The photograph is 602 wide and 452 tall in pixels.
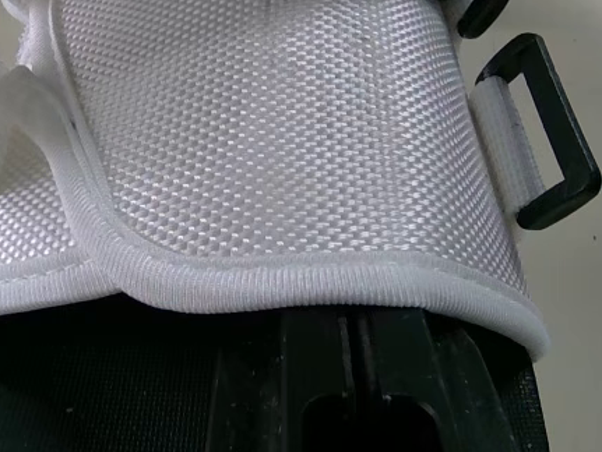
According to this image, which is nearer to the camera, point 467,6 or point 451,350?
point 451,350

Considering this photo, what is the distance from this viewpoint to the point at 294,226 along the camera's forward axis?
0.076m

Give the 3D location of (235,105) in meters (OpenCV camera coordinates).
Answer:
(-0.011, -0.020, 0.089)

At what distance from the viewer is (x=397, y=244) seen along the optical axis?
7.4cm

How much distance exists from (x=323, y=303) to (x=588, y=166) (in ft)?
0.198

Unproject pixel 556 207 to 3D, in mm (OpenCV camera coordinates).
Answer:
(48, -4, 104)

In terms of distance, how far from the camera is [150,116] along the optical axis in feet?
0.299

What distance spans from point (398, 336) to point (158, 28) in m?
0.073

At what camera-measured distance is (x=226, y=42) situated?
97 mm

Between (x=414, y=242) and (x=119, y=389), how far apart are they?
56 mm

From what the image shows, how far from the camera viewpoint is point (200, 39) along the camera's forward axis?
0.098 metres

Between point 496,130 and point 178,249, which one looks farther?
point 496,130

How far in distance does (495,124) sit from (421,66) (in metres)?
0.029

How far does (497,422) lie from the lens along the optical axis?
0.064 m

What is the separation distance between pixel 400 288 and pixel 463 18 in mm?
72

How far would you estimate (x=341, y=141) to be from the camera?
83 millimetres

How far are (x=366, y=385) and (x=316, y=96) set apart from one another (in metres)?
0.046

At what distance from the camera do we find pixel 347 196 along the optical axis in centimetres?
7.8

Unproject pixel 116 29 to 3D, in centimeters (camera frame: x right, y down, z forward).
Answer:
(-3.7, -3.9, 10.5)

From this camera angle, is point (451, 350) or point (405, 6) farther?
point (405, 6)

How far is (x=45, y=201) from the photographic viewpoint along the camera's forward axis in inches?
3.91
